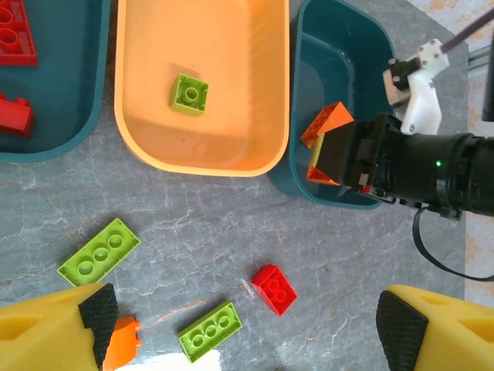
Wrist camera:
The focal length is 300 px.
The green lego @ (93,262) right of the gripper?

No

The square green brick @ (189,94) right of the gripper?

No

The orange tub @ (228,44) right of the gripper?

No

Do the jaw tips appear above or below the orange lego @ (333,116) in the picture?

Below

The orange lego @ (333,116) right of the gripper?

Yes

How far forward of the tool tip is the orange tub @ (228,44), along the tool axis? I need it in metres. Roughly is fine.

0.32 m

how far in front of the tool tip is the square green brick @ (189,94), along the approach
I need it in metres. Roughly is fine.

0.25 m

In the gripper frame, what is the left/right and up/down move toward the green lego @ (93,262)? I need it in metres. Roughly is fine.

Left 0.14 m, down 0.10 m

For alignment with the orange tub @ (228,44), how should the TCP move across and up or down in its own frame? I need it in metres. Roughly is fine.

Left 0.02 m, up 0.07 m

